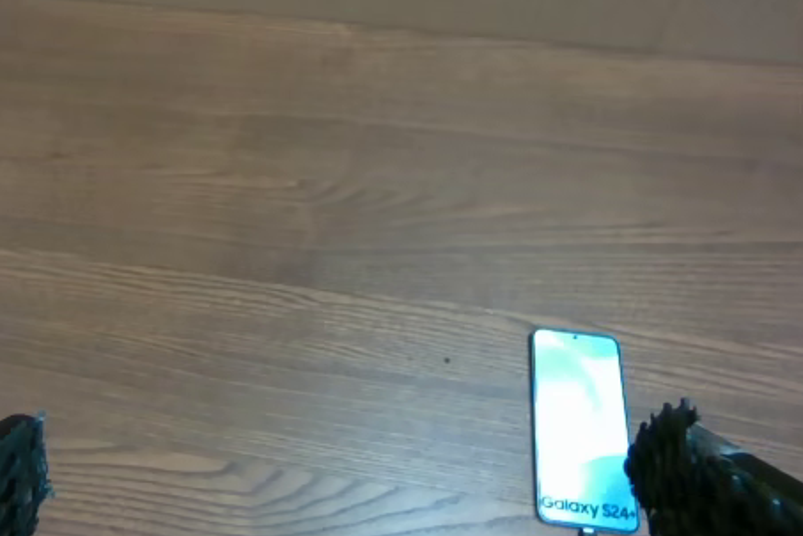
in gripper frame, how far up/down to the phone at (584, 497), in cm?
Down: 29.8 cm.

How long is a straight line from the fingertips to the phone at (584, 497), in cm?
43.2 cm.

